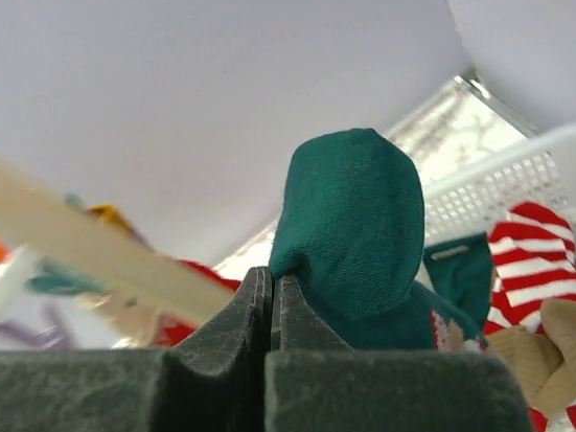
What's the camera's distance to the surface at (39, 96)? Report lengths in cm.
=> The surface at (39, 96) sits about 53 cm away.
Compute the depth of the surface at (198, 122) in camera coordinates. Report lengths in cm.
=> Looks like 62 cm.
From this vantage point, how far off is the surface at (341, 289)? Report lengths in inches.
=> 5 in from the camera.
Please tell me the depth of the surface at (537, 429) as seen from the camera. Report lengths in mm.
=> The depth is 380 mm.
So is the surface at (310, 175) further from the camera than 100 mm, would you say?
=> Yes.
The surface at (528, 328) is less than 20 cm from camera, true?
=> No.
